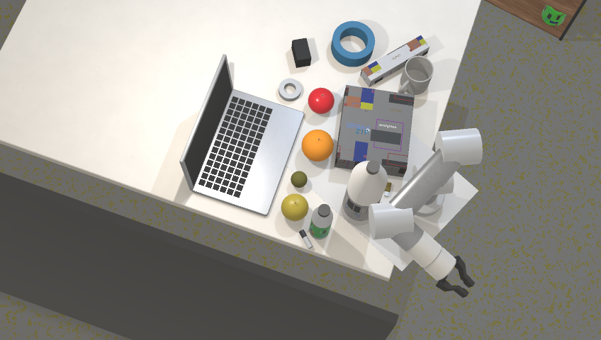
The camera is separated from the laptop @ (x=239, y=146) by 268 cm.
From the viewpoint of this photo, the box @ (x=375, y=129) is 267 cm away.
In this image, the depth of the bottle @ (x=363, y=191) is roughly 241 cm.
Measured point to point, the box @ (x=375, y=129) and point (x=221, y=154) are 40 cm apart.
